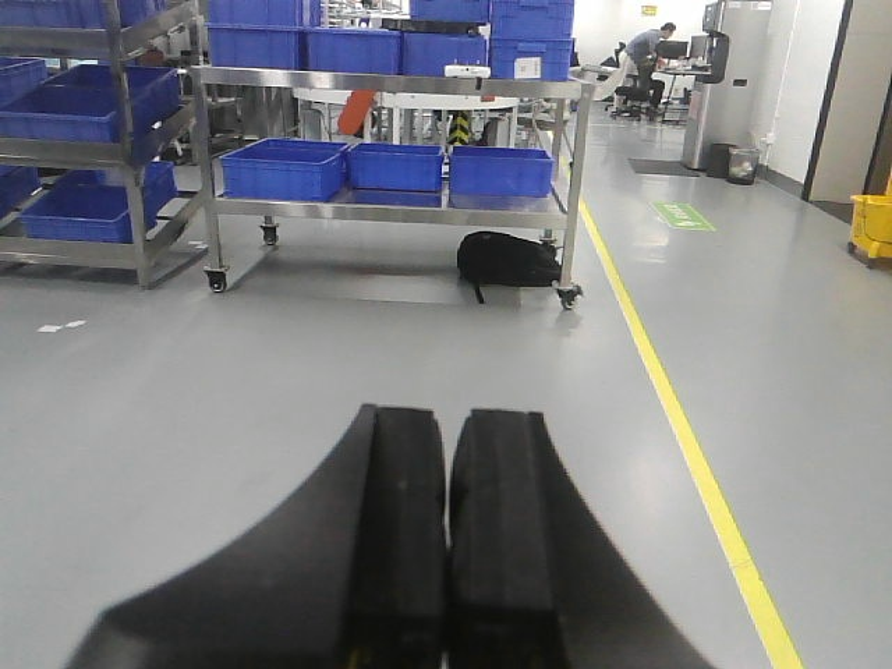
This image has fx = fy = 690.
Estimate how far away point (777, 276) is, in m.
3.187
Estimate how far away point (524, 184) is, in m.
2.874
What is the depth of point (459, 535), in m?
0.083
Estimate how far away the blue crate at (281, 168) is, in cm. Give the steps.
True size ≈ 48.6 cm
Edges: (223, 166), (344, 172)
Apparent size = √((344 - 223)² + (172 - 166)²) = 121 px
Distance from the camera = focal length × true size / apparent size = 690 × 48.6 / 121 = 277.1 cm
